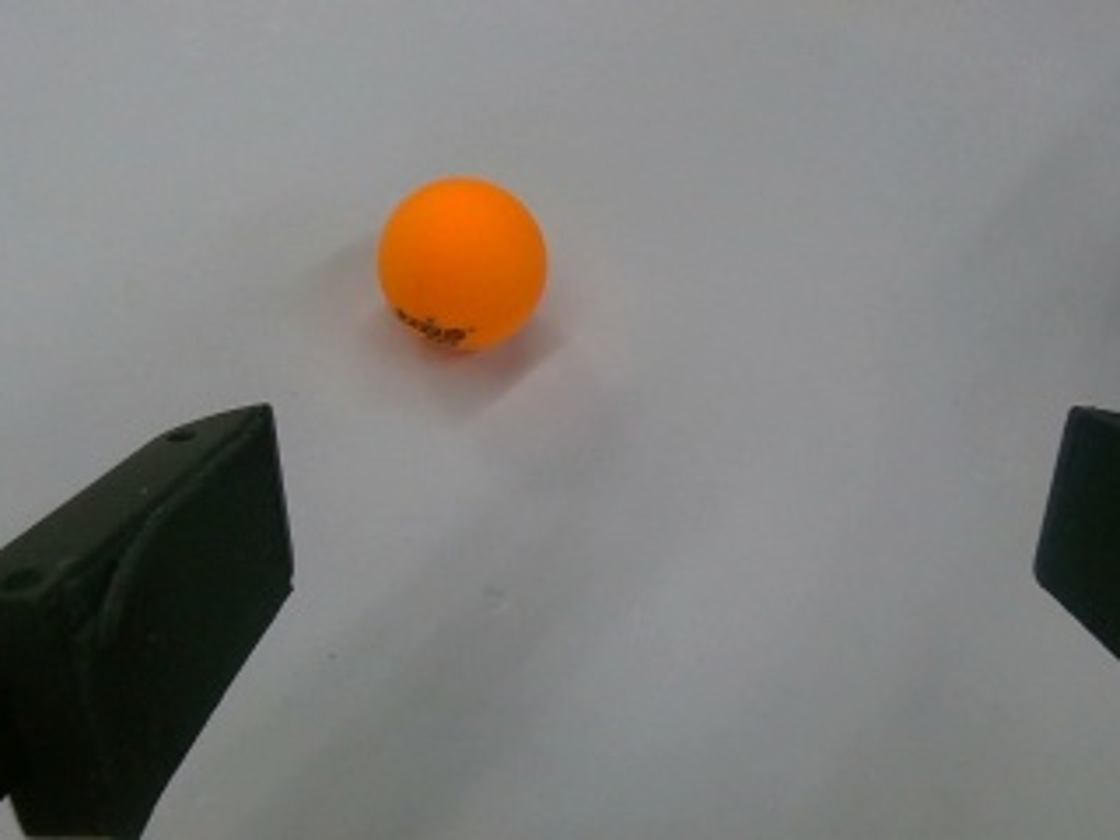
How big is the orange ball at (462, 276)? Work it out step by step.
Real size ≈ 3.8 cm
Opposite edges: (462, 180), (462, 348)
Size in pixels = 348 - 180 = 168 px
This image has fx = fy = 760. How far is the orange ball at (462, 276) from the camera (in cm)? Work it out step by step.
Depth = focal length × real size / size in pixels = 760 × 3.8 / 168 = 17.2 cm
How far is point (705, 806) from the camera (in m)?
0.150
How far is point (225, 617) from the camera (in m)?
0.078
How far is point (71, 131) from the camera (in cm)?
21.3
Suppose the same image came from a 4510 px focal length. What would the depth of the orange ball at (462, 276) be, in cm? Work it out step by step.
Depth = focal length × real size / size in pixels = 4510 × 3.8 / 168 = 102.0 cm
